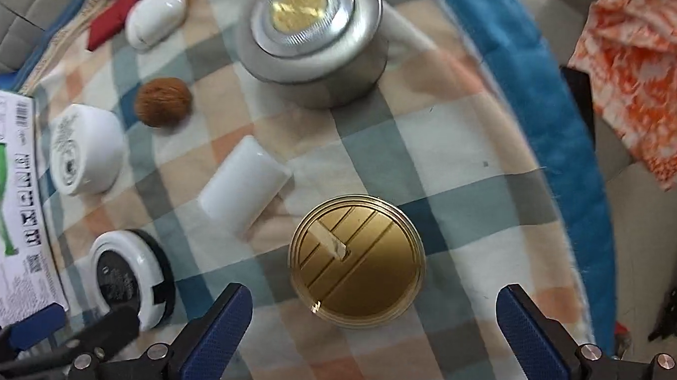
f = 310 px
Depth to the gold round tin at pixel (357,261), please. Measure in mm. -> It's about 134 mm away.
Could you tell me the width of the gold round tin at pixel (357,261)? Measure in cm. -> It measures about 6.3 cm.
